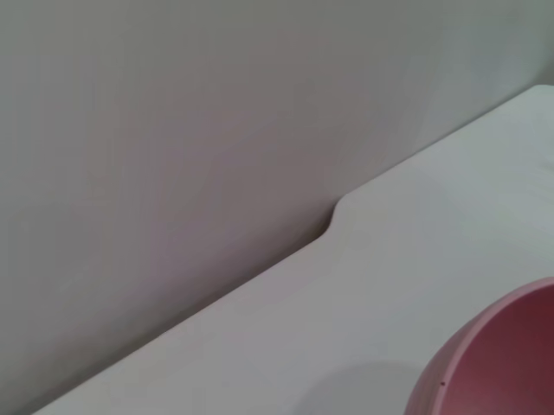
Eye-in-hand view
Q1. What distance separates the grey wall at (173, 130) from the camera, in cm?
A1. 28.9

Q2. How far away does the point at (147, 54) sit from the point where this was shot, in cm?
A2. 25.2

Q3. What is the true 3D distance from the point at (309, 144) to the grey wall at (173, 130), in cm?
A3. 12.5

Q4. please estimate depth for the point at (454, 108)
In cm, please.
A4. 51.5

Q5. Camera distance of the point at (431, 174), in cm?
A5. 49.2

